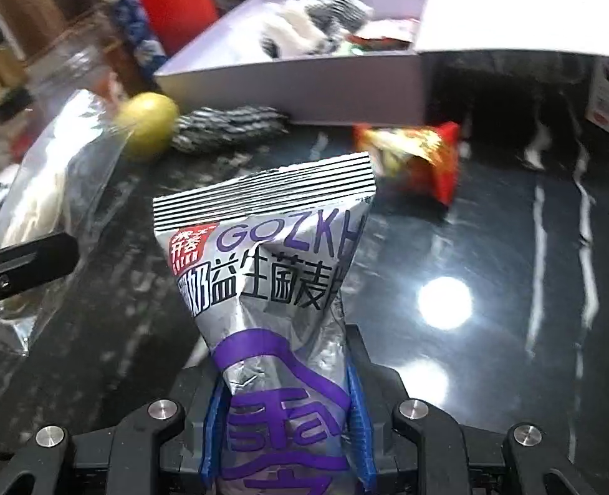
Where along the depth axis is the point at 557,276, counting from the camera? About 15.9 cm.
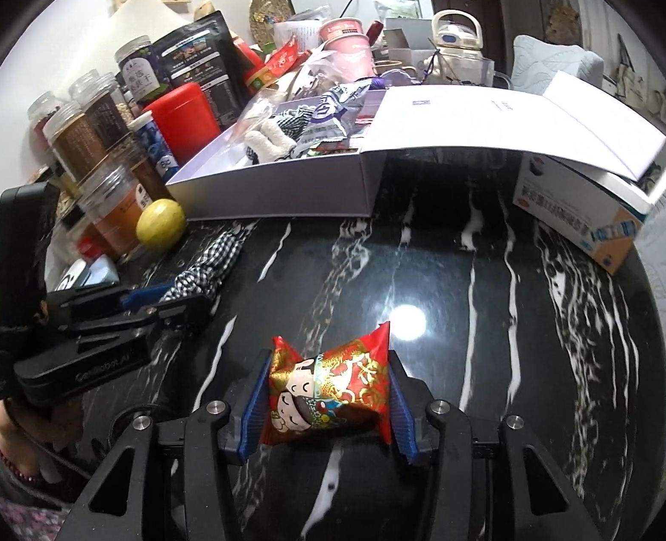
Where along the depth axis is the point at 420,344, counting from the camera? About 13.8 cm.
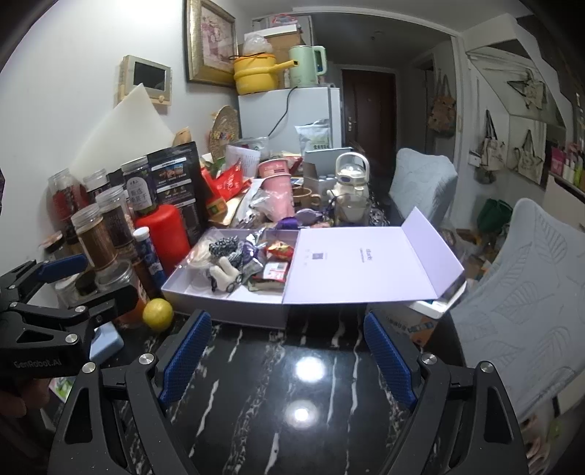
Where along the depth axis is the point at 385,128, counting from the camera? About 315.3 cm.
